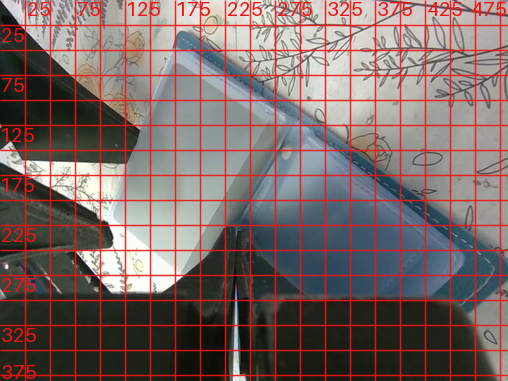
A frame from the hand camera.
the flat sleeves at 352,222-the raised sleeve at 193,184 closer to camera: The flat sleeves.
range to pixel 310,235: 12.9 cm.
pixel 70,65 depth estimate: 22.8 cm.
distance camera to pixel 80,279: 25.0 cm.
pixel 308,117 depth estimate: 13.1 cm.
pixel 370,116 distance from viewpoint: 11.9 cm.
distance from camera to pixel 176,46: 16.8 cm.
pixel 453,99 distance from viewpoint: 10.5 cm.
